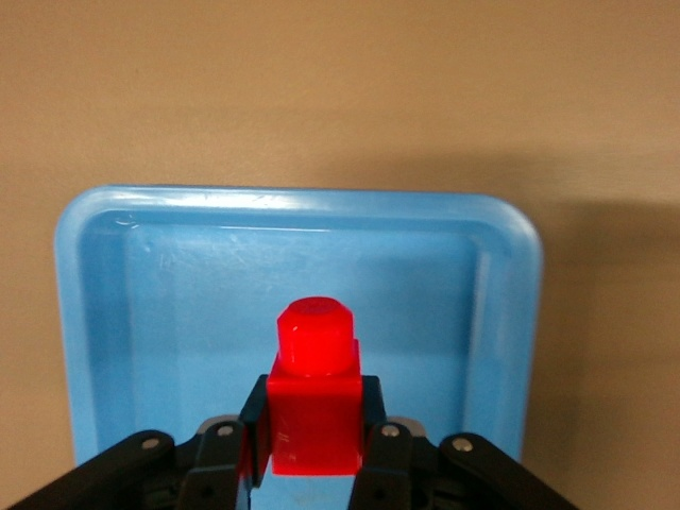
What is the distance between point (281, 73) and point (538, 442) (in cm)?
27.7

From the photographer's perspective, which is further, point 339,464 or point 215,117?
point 215,117

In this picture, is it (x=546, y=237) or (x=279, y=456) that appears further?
(x=546, y=237)

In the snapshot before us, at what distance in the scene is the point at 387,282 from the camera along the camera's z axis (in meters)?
0.249

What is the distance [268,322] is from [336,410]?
0.134m

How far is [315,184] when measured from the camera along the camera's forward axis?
9.49 inches

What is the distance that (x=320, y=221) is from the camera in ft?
0.752

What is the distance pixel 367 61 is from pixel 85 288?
7.97 inches

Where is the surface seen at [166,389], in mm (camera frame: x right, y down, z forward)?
(-115, 85, 267)

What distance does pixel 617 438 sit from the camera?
26.2cm

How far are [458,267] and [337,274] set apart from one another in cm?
7.3

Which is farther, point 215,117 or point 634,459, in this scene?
point 634,459

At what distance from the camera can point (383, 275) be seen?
248 mm

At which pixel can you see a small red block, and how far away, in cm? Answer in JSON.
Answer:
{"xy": [315, 352], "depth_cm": 13.0}

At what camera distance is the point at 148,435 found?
0.112m

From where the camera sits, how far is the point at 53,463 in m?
0.280

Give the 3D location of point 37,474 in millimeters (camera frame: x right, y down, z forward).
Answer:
(-210, 148, 282)

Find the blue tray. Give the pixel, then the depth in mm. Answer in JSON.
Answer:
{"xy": [159, 320], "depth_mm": 258}

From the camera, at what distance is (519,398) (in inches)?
9.00
